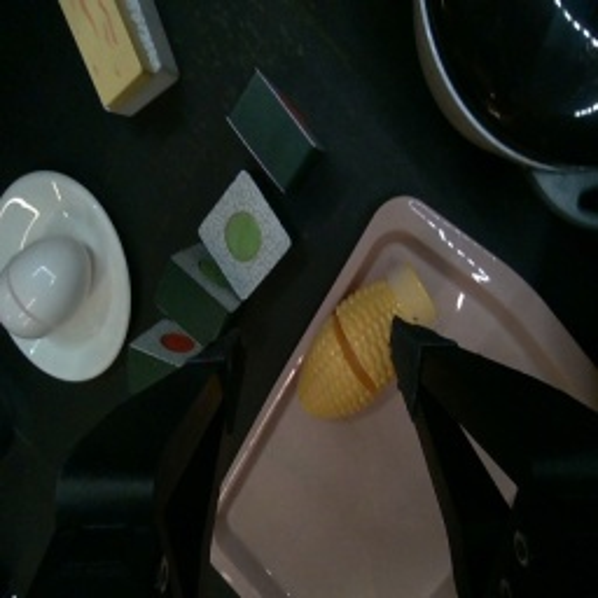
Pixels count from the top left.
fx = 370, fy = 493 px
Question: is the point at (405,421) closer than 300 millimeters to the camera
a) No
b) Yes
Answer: b)

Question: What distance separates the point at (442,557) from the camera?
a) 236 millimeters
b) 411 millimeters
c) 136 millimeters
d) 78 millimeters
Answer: a)

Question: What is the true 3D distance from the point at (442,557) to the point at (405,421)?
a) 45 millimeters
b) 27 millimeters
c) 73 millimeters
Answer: c)

